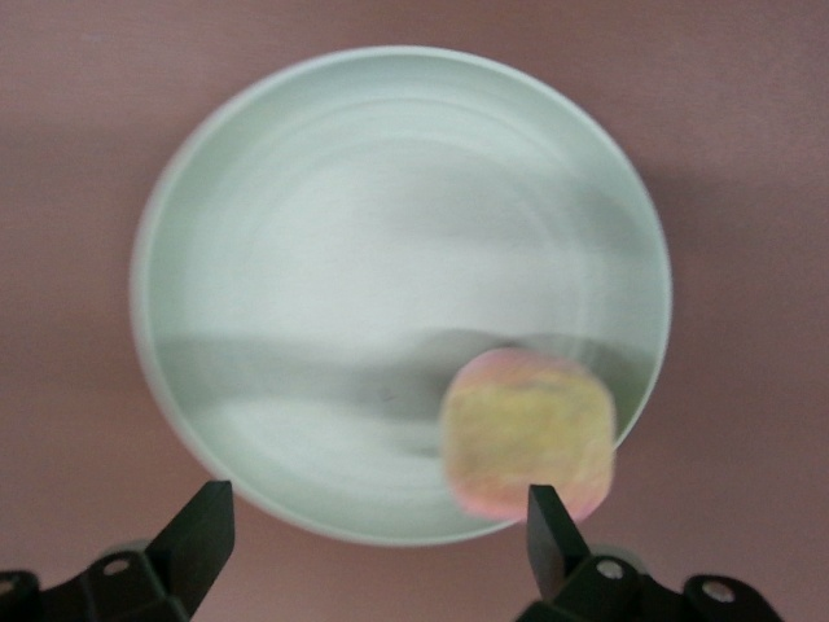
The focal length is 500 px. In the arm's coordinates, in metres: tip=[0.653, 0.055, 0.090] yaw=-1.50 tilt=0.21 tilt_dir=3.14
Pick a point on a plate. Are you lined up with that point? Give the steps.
Plate: pixel (386, 214)
Going straight down, the gripper lands at: (396, 378)
Gap right in the picture ≈ -0.002 m
Gap up in the picture ≈ 0.080 m
Picture right, in the arm's axes = (cos(yaw), sin(yaw)) = (cos(-1.50), sin(-1.50)) = (0.071, -0.997)
Picture up, in the arm's axes = (-sin(yaw), cos(yaw)) = (0.997, 0.071)
Move = gap right * picture right + gap up * picture up = -0.002 * (0.071, -0.997) + 0.080 * (0.997, 0.071) = (0.080, 0.008) m
Goal = tip + move = (0.653, 0.055) + (0.080, 0.008) = (0.733, 0.063) m
Distance to move = sqrt(0.080^2 + 0.008^2) = 0.080 m
Lined up (within 0.02 m)? 0.080 >= 0.02, so no
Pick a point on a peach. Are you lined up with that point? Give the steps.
Peach: pixel (527, 417)
Going straight down, the gripper lands at: (396, 378)
Gap right in the picture ≈ 0.053 m
Gap up in the picture ≈ 0.009 m, ignoring height (the point only appears below the landing spot because of the viewpoint)
Picture right, in the arm's axes = (cos(yaw), sin(yaw)) = (cos(-1.50), sin(-1.50)) = (0.071, -0.997)
Picture up, in the arm's axes = (-sin(yaw), cos(yaw)) = (0.997, 0.071)
Move = gap right * picture right + gap up * picture up = 0.053 * (0.071, -0.997) + 0.009 * (0.997, 0.071) = (0.013, -0.052) m
Goal = tip + move = (0.653, 0.055) + (0.013, -0.052) = (0.666, 0.003) m
Distance to move = sqrt(0.013^2 + (-0.052)^2) = 0.054 m
Lined up (within 0.02 m)? 0.054 >= 0.02, so no
